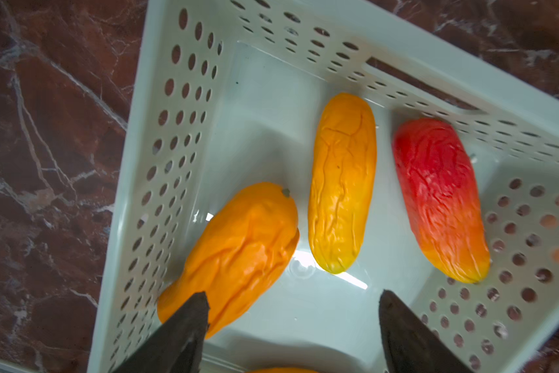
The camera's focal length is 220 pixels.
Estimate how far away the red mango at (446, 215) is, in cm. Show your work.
Physical span ≈ 12.0 cm
Edge pixels: (421, 118), (464, 282)
Span in pixels = √((464 − 421)² + (282 − 118)²) = 170 px
Depth = focal length × physical span / span in pixels = 220 × 12.0 / 170 = 15.5 cm
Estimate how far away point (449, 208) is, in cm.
14.8
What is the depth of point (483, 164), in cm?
18.4
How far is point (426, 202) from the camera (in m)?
0.151
